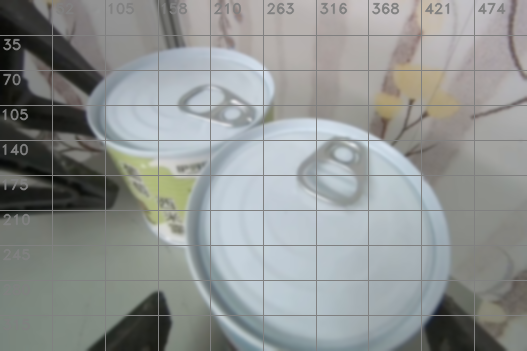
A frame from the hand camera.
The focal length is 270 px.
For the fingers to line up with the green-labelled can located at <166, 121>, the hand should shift 5.0cm left.
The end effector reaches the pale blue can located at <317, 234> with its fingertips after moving 0.7cm right, 3.3cm up and 0.2cm back.
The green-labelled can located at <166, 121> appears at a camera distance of 10.8cm.
